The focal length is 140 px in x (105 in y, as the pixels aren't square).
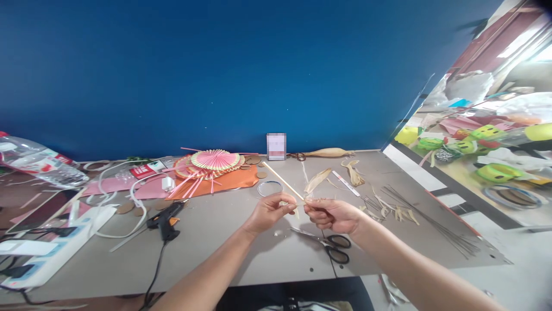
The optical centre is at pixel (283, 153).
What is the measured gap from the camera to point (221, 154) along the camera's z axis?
54.8cm

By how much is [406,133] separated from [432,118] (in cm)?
25.7

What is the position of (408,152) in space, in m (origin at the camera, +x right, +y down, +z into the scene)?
(0.504, -0.007, 0.561)

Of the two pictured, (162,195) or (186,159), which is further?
(186,159)

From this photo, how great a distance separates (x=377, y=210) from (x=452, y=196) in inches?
13.19

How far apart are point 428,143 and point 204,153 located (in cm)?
85.4

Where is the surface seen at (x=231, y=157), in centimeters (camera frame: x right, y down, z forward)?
(-20.0, 2.1, 54.8)

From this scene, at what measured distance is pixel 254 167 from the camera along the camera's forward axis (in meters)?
0.565

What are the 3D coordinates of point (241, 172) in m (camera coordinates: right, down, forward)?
(-0.158, 0.095, 0.537)

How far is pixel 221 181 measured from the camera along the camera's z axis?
497mm

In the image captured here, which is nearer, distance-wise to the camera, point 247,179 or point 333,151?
point 247,179

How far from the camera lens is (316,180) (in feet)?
1.642

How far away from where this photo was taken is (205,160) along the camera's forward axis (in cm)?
50.1

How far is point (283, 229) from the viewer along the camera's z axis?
0.367 meters

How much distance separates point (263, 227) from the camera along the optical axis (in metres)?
0.265

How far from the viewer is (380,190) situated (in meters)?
0.471

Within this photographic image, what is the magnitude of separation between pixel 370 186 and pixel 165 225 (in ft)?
2.049

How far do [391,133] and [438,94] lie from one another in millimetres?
2555

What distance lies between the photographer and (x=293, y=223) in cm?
38.0

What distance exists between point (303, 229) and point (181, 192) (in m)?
0.414
